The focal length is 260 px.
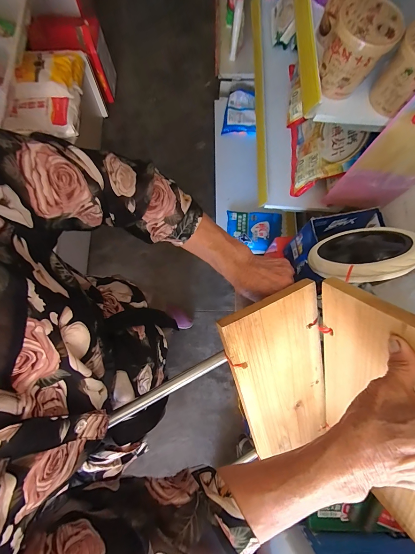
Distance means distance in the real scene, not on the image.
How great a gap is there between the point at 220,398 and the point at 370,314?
1031 mm

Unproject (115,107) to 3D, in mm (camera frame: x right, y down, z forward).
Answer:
(-562, -1016, 1621)

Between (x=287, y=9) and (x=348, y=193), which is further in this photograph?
(x=287, y=9)

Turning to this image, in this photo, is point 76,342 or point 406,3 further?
point 406,3

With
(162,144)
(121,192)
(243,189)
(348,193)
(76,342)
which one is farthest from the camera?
(162,144)

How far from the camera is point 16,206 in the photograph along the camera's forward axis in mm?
189

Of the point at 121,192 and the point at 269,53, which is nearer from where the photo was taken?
the point at 121,192

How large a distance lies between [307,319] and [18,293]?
1.092 ft

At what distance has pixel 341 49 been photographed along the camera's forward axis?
514 mm

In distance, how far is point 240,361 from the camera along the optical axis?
13.08 inches

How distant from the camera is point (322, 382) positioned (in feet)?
1.379

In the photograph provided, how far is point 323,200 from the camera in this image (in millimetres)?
881

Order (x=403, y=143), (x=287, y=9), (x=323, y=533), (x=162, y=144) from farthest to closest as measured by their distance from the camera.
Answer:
(x=162, y=144), (x=287, y=9), (x=403, y=143), (x=323, y=533)

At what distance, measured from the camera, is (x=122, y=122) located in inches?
64.11

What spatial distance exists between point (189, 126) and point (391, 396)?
1.837m

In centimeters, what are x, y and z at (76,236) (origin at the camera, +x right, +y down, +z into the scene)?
(-65.3, -19.5, 127.2)

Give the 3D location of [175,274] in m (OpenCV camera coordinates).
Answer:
(-0.171, -0.006, 1.360)

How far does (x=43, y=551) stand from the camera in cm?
17.6

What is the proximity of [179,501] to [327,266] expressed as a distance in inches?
13.42

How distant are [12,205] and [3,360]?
111 millimetres

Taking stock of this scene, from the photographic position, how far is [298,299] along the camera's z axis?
0.344 meters

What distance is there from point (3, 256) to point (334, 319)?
349 millimetres

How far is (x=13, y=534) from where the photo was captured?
6.16 inches
